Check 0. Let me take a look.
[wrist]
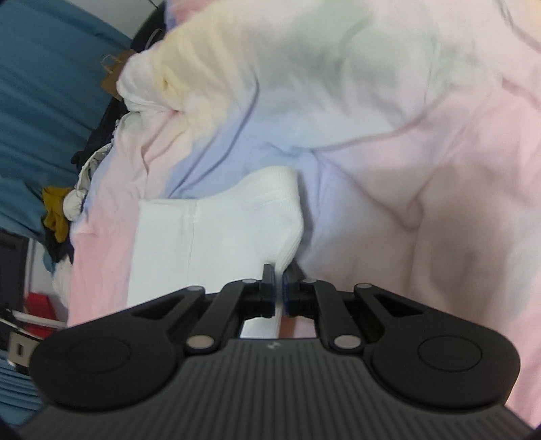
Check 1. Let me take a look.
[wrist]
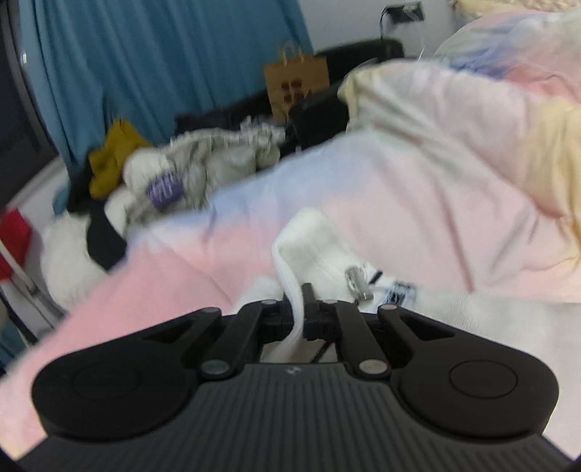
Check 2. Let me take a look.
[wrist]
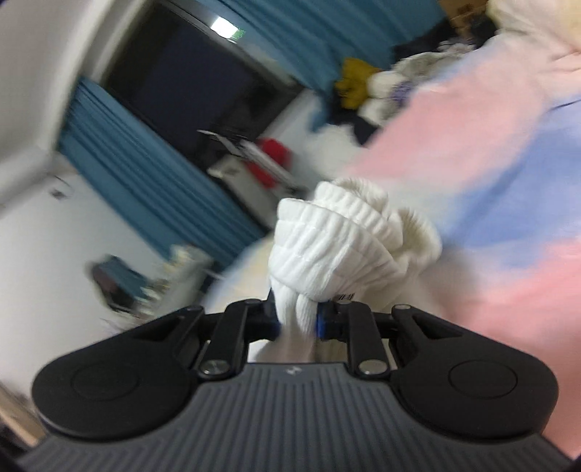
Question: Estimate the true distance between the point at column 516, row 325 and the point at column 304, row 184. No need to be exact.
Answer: 1714 mm.

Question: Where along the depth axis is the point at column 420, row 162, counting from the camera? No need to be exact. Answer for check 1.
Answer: 271 mm.

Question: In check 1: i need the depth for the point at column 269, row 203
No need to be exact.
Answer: 270 mm.

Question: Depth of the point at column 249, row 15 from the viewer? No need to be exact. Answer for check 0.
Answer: 155 mm.

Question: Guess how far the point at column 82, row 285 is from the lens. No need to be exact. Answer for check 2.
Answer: 1455 mm.

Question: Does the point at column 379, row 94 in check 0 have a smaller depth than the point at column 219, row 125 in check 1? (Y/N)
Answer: Y.

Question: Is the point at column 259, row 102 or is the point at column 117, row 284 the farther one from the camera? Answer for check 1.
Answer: The point at column 259, row 102.

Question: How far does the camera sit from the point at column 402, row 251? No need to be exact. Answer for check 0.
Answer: 130 mm.

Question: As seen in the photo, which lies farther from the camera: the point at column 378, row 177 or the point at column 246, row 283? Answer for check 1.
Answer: The point at column 378, row 177.

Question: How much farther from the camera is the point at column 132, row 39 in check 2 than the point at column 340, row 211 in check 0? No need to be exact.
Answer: 1340 mm.

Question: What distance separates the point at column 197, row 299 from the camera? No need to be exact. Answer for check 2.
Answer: 2172 mm.

